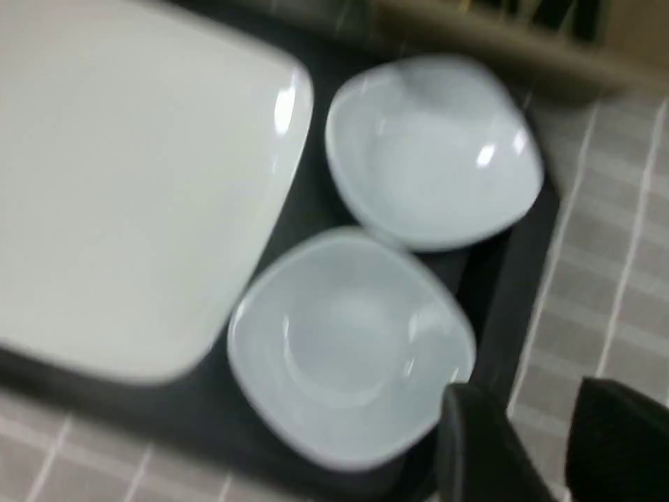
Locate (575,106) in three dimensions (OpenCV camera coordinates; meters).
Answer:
(0.166, -0.100, 0.450)

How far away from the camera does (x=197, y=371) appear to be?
350 millimetres

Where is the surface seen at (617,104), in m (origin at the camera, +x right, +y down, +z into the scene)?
(0.197, -0.102, 0.457)

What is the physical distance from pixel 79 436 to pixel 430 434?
194 millimetres

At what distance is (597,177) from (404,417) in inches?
8.48

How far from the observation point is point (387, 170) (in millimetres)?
404

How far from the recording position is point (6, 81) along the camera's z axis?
37.6cm

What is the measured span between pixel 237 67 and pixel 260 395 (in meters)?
0.20

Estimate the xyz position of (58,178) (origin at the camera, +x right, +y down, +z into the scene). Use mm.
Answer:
(-163, -43, 367)

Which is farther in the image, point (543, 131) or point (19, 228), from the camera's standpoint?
point (543, 131)

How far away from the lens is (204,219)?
37.4 cm

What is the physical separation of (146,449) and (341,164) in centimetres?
19.8

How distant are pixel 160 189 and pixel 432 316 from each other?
177 mm

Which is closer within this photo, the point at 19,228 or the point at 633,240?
the point at 19,228

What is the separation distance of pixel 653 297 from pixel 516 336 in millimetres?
117

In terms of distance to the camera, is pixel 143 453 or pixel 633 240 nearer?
pixel 143 453

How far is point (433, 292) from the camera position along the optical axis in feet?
1.18

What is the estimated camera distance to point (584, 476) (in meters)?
0.11

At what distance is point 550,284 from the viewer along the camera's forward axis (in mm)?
411

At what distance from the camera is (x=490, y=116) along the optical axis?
1.352 feet

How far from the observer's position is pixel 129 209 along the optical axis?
0.37m
